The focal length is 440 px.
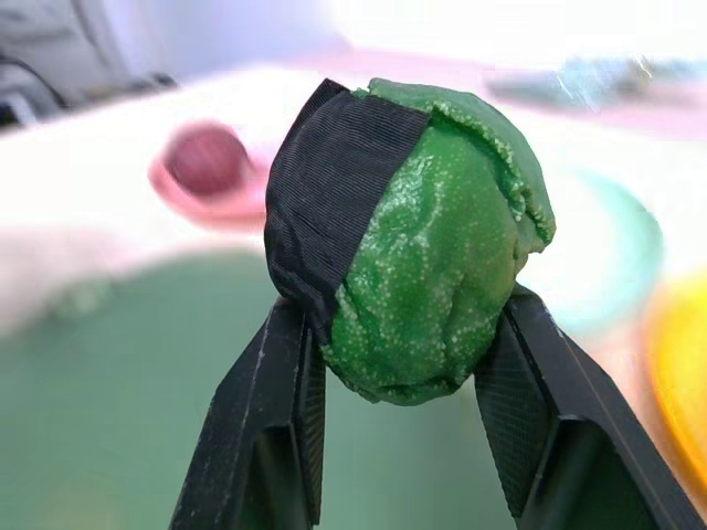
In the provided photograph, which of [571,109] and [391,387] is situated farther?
[571,109]

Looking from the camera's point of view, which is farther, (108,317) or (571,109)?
(571,109)

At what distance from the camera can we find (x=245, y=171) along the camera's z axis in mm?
349

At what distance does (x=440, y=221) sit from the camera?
0.063 meters

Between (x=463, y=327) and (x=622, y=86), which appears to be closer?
(x=463, y=327)

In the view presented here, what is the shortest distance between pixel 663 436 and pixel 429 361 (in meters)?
0.148

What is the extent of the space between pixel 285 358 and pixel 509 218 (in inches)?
1.62

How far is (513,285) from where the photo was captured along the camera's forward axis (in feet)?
0.236

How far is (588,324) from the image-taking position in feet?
0.640

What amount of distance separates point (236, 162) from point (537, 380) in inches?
12.32

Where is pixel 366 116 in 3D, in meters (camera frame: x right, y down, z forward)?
(0.003, -0.024, 0.071)

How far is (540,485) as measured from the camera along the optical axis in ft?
0.207

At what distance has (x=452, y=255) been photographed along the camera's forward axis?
0.210 ft

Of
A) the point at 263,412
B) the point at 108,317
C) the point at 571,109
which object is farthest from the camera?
the point at 571,109

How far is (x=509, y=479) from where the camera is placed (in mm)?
70

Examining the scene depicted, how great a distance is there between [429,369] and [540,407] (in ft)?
0.054

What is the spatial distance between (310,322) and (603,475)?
0.046 metres

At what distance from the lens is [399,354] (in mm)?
65

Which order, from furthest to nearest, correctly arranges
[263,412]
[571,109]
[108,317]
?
[571,109] > [108,317] > [263,412]

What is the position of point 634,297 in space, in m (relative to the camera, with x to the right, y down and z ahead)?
(0.133, 0.016, 0.199)

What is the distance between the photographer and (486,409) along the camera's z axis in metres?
0.077

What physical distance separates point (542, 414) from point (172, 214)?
0.332 m

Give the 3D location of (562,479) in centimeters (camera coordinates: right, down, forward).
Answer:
(3.0, 3.1, 6.1)
